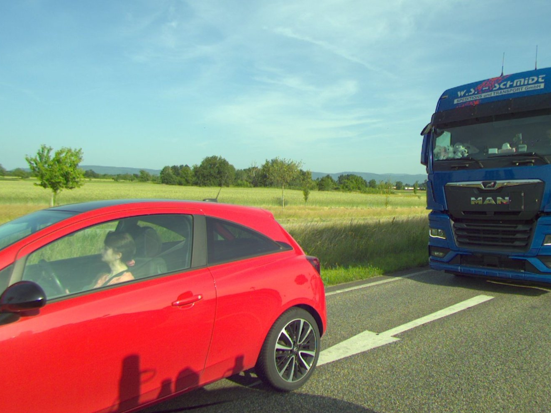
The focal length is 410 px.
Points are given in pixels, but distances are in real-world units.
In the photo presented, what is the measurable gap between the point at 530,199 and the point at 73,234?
6.63 metres

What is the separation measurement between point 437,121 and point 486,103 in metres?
0.86

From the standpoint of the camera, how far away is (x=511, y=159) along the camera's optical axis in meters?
6.69

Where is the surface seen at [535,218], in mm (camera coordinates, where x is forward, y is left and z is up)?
(6638, -4200, -182)

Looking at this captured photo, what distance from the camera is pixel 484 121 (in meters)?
8.34

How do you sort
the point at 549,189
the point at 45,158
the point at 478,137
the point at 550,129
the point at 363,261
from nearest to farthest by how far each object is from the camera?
the point at 549,189 → the point at 550,129 → the point at 478,137 → the point at 363,261 → the point at 45,158

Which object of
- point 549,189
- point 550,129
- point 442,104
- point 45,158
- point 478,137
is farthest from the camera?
point 45,158

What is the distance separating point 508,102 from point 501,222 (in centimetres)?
195

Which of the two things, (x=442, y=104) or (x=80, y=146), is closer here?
(x=442, y=104)

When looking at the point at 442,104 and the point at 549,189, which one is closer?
the point at 549,189

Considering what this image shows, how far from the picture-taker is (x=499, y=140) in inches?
318

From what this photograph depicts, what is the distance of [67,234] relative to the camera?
2.34 m

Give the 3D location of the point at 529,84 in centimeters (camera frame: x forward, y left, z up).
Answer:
(676, -422, 194)

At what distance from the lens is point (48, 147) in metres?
25.3

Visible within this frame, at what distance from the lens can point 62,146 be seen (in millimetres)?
24852

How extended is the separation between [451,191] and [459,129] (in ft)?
5.78

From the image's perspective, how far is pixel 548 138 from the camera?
7.15 meters

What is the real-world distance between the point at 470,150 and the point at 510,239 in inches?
87.0

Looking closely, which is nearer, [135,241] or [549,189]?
[135,241]

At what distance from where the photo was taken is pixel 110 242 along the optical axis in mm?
2748

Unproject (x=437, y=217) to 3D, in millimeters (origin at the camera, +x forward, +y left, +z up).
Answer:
(7662, -3011, -199)

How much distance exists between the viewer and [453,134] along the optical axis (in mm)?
8540

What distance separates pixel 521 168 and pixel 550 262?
4.81 ft
